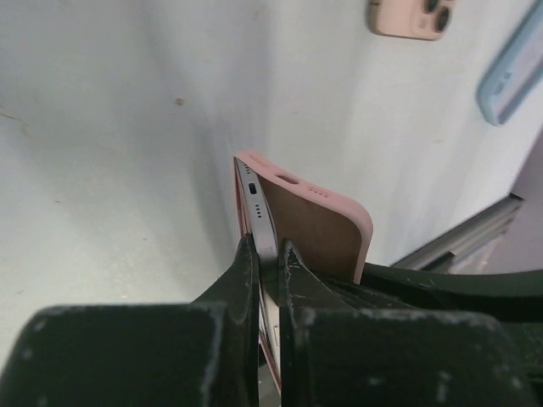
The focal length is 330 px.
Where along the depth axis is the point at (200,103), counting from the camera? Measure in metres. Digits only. 0.172
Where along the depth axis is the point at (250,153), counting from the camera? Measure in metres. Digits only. 0.168
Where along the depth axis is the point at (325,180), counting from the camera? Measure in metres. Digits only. 0.259
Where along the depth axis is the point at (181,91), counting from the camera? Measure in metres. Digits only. 0.163
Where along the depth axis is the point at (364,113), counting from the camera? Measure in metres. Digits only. 0.245
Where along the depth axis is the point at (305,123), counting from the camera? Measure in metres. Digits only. 0.218
